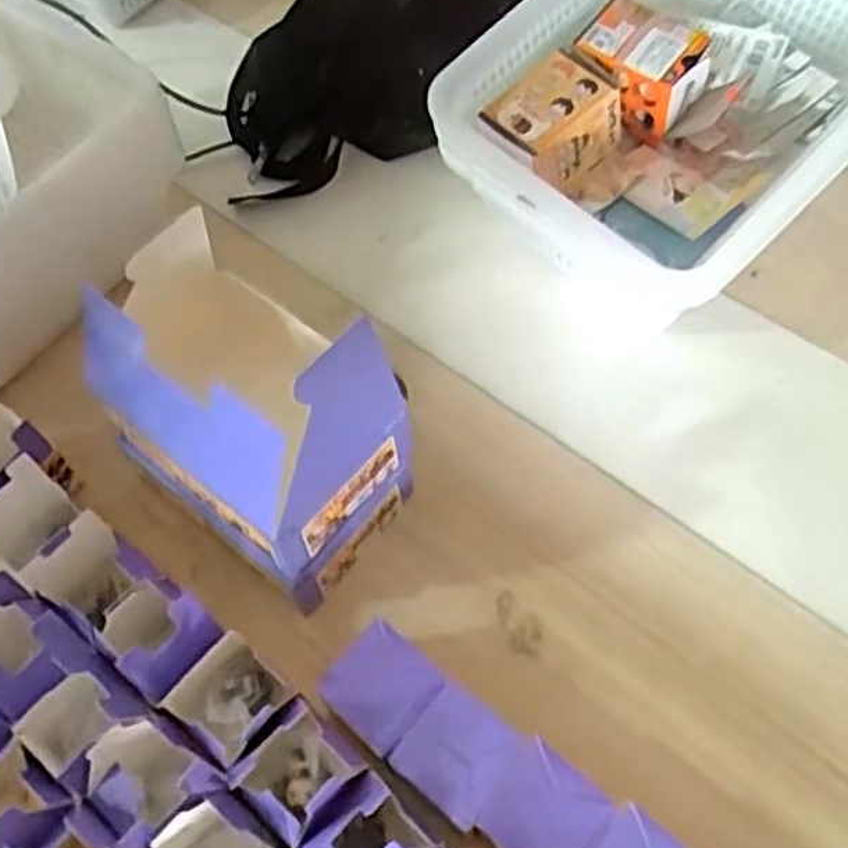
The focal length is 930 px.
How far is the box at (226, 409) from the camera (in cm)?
62.4
